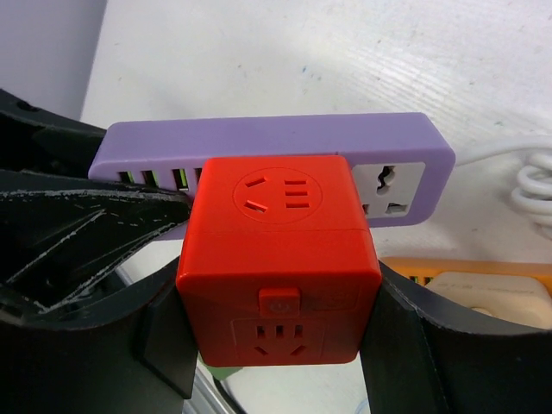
further back: the purple power strip or the red cube adapter	the purple power strip
the red cube adapter - width	56 mm
